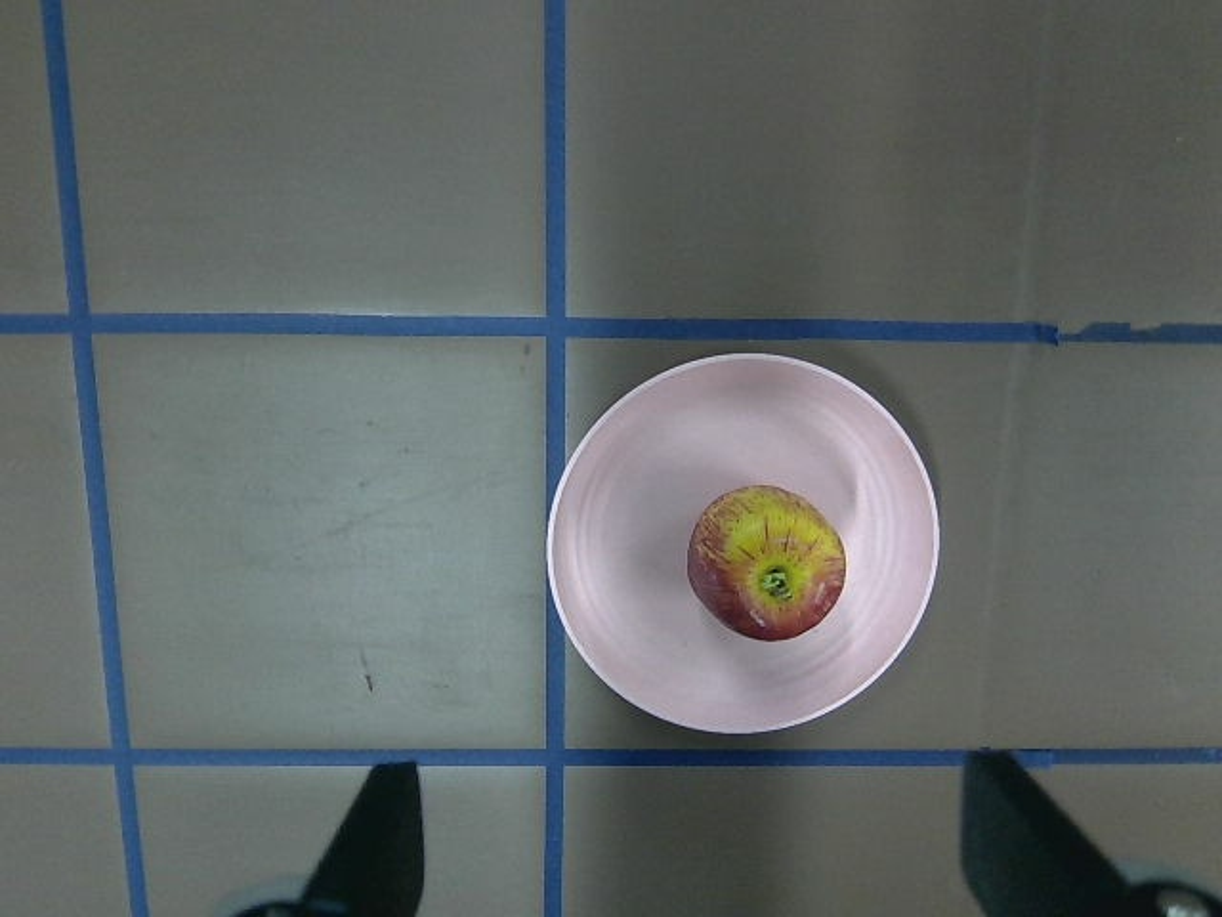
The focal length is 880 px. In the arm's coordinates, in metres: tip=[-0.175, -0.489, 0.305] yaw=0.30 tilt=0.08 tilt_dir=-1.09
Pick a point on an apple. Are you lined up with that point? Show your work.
Apple: pixel (764, 562)
Where the gripper would land: (632, 466)
Gap right in the image ≈ 0.057 m
Gap up in the image ≈ -0.032 m
Image right, in the arm's axes = (cos(yaw), sin(yaw)) = (cos(0.30), sin(0.30)) = (0.955, 0.296)
Image up, in the arm's axes = (-sin(yaw), cos(yaw)) = (-0.296, 0.955)
Move = gap right * image right + gap up * image up = 0.057 * (0.955, 0.296) + (-0.032) * (-0.296, 0.955) = (0.064, -0.014) m
Goal = tip + move = (-0.175, -0.489) + (0.064, -0.014) = (-0.111, -0.503) m
Distance to move = sqrt(0.064^2 + (-0.014)^2) = 0.066 m
Lined up (within 0.02 m)? 0.066 >= 0.02, so no
